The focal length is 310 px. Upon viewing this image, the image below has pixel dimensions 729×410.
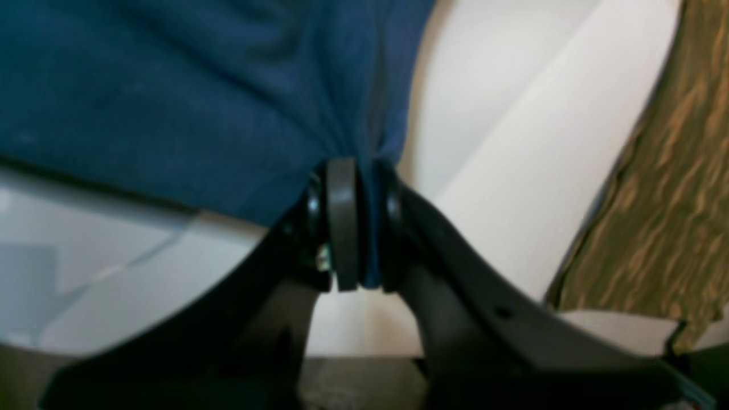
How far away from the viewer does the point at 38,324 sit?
150mm

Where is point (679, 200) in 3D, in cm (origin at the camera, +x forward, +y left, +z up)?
(35.1, -35.8, 0.6)

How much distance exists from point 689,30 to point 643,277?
0.897 feet

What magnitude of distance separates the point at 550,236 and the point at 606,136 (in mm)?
95

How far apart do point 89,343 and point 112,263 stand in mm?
46

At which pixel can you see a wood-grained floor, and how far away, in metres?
(655, 199), 0.327 metres

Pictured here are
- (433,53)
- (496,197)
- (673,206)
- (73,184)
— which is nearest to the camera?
(73,184)

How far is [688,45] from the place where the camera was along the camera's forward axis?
26.5 centimetres

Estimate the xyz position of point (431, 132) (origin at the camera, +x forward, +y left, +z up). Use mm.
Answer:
(195, -41, 46)

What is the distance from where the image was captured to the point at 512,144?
0.730 ft

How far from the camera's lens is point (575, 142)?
247mm

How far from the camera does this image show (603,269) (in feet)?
1.08

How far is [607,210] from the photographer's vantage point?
0.30 metres

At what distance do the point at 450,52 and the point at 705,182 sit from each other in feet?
1.35

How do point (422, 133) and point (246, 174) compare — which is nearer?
point (246, 174)

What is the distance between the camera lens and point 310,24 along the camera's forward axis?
0.15m

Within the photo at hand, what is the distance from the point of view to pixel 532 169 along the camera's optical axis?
24.0 centimetres

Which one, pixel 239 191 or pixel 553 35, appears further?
pixel 553 35
